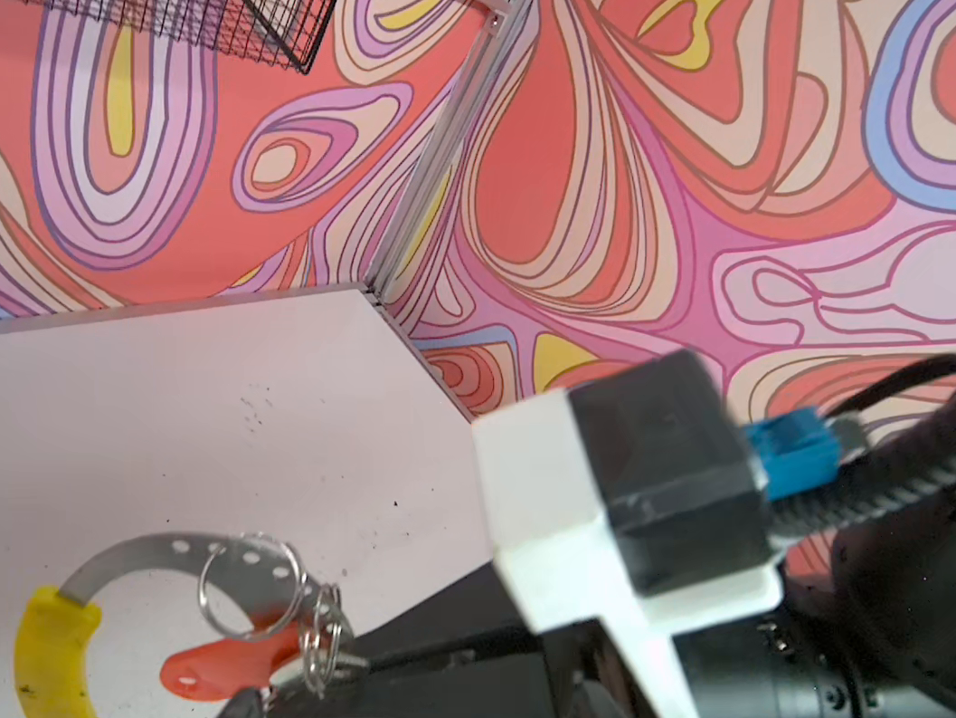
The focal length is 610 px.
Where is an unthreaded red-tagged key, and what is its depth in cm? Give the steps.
Pixel: (223, 668)
Endpoints: (163, 685), (298, 651)
Size in the image = √((298 - 163)² + (685 - 651)²) = 139 px
Real size ≈ 3.9 cm
Distance = focal length · real size / size in the image = 610 · 3.9 / 139 = 17.1 cm
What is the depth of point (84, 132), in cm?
60.4
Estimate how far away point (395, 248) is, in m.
1.025
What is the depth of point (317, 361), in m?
0.836
